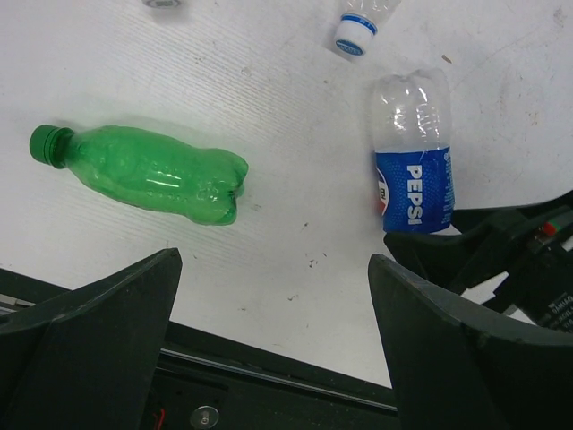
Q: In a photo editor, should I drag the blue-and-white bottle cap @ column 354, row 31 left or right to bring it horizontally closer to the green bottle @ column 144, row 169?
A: left
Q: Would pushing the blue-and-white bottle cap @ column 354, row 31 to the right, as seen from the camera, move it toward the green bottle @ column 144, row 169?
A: no
